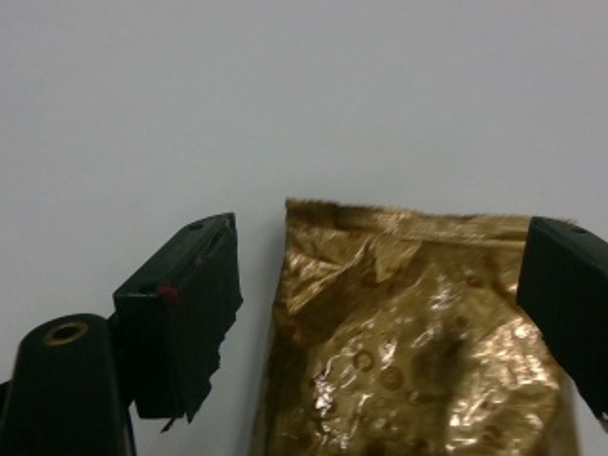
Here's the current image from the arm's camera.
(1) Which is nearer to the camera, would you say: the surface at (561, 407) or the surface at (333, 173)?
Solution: The surface at (561, 407).
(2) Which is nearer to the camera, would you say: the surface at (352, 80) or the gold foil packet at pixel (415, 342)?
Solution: The gold foil packet at pixel (415, 342).
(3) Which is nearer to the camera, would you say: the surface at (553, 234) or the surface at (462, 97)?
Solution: The surface at (553, 234).
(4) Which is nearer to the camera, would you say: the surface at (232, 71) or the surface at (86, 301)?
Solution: The surface at (86, 301).
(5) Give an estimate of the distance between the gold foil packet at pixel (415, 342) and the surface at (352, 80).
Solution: 13.6 cm.
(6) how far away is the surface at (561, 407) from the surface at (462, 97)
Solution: 14.2 cm.
